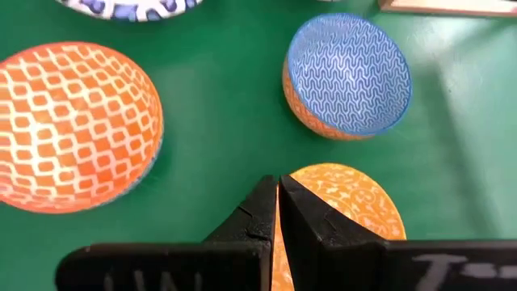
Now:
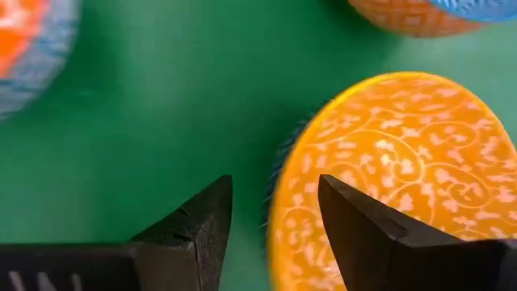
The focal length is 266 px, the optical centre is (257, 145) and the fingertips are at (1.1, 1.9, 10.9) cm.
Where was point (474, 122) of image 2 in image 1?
[370, 188]
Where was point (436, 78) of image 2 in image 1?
[341, 166]
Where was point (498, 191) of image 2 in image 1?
[392, 229]
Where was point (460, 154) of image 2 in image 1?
[372, 207]
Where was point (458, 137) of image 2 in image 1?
[367, 197]
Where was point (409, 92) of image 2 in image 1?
[331, 172]
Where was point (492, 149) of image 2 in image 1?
[383, 204]
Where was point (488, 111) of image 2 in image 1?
[373, 182]
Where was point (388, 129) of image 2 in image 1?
[331, 193]
